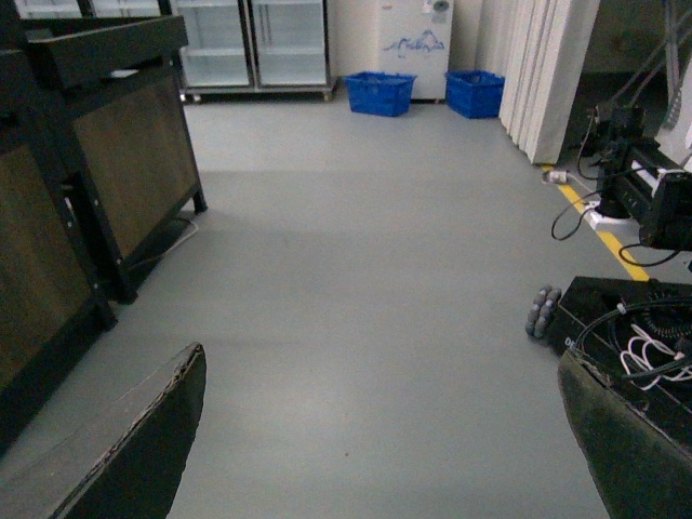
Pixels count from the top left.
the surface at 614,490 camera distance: 0.081 m
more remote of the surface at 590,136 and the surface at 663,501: the surface at 590,136
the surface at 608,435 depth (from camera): 0.082 m
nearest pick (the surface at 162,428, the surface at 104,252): the surface at 162,428
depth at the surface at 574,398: 0.092 m
